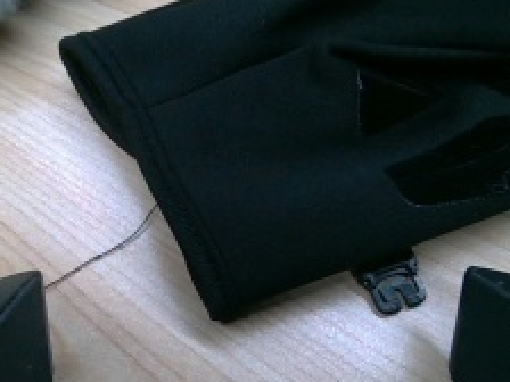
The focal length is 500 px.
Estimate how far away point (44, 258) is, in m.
0.113
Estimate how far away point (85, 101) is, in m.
0.132
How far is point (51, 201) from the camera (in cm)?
12.0
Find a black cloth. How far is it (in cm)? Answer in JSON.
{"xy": [340, 117], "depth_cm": 11.7}
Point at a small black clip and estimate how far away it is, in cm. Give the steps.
Location: (385, 276)
Edge pixels: (370, 291), (417, 276)
Apparent size = √((417 - 370)² + (291 - 276)²) = 49 px
Real size ≈ 1.1 cm
Depth = focal length × real size / apparent size = 500 × 1.1 / 49 = 11.2 cm
